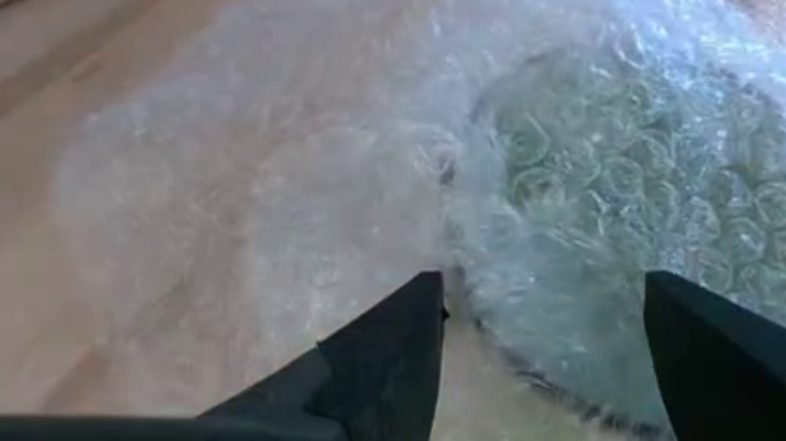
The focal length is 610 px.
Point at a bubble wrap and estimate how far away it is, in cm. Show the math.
Location: (362, 109)
Endpoints: (135, 407), (784, 57)
Size in the image = √((784 - 135)² + (407 - 57)²) = 737 px
Physical size ≈ 29.5 cm
Distance from the camera = focal length · physical size / size in the image = 610 · 29.5 / 737 = 24.4 cm
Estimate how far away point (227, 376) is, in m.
0.187
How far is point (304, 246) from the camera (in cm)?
20.9
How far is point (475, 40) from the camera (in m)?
0.250
